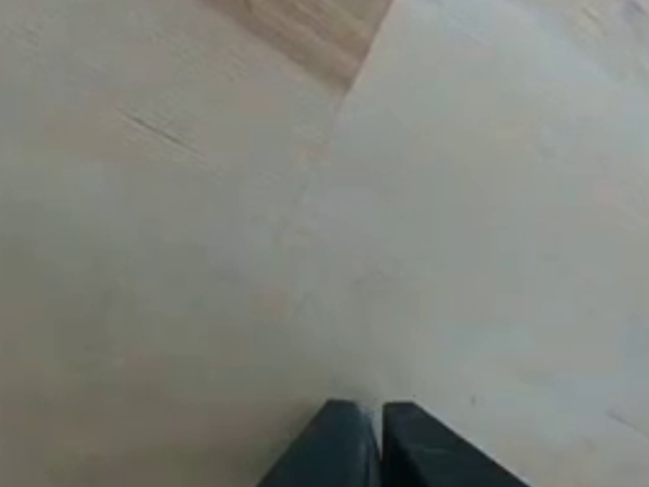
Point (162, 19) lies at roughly 87 millimetres from the camera.
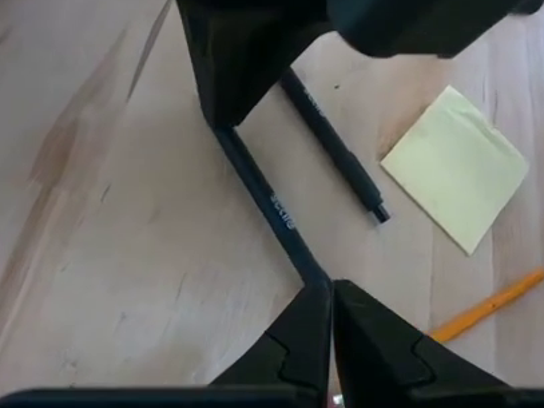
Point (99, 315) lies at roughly 165 millimetres from the camera.
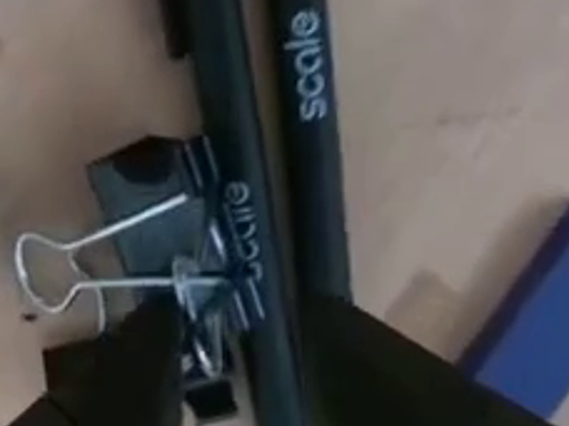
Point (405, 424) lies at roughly 73 millimetres from the camera.
